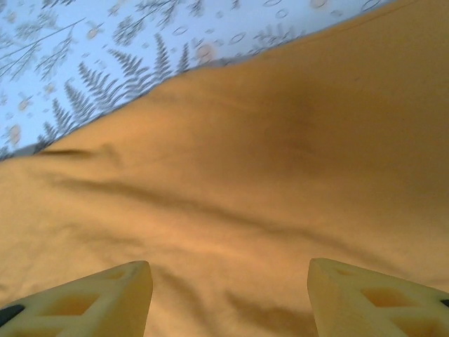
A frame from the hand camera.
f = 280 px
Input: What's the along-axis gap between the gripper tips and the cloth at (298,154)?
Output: 7.7 cm
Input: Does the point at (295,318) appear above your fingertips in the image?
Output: no
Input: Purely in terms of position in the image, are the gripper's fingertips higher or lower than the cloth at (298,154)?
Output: lower
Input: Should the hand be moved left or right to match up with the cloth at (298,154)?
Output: right
